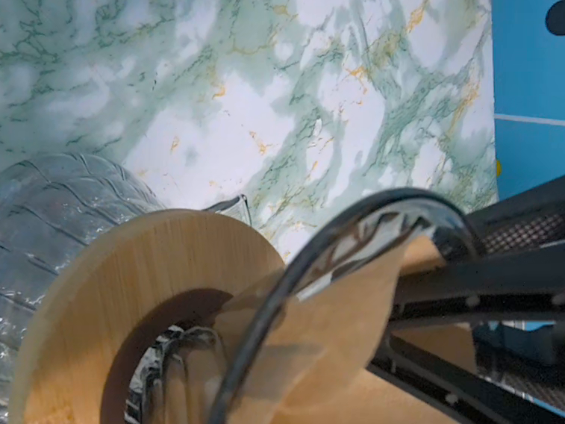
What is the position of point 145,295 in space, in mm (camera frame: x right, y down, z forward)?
(-36, 20, 125)

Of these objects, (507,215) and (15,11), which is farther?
(15,11)

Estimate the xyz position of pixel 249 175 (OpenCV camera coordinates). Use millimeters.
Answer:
(-21, -19, 297)

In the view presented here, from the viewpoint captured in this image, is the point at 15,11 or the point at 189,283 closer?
the point at 189,283

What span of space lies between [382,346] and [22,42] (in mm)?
176

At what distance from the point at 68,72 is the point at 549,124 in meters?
0.48

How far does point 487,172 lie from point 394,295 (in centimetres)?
43.9

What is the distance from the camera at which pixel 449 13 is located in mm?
437

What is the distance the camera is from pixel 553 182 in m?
0.13

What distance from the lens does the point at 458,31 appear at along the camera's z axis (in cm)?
45.1

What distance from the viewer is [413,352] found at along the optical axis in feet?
0.41

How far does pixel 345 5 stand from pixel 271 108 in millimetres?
86

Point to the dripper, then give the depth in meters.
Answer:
[72,354], 0.112 meters

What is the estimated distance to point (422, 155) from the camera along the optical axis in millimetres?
433

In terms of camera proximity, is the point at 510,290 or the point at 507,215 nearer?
the point at 510,290

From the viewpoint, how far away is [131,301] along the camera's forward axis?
123 mm

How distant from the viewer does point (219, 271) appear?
0.14m

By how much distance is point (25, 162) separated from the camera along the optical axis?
0.20m
